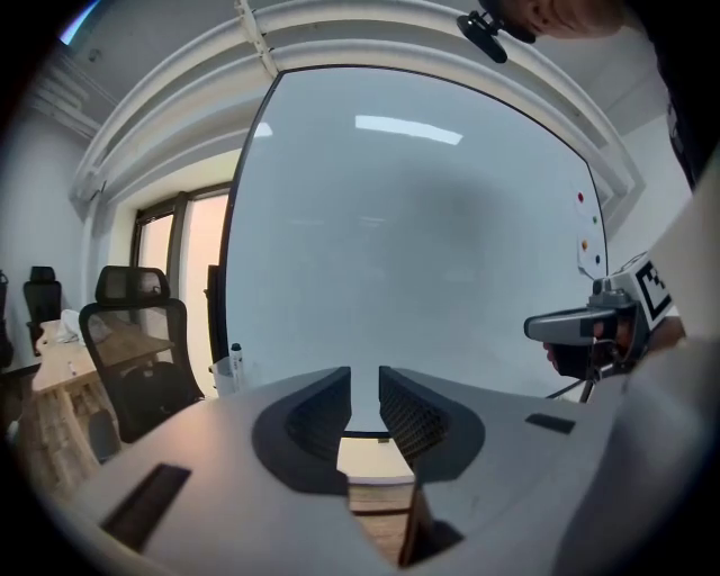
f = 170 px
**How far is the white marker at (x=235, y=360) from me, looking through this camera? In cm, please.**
Depth: 20.5 cm.

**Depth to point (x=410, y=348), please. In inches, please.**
Roughly 10.6 in.

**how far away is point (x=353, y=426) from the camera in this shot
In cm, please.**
Its depth is about 26.9 cm.

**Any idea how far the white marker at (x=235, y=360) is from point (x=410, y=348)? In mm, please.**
About 274 mm, straight-line.

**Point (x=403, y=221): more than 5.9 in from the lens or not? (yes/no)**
yes

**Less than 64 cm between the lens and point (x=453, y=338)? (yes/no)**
yes

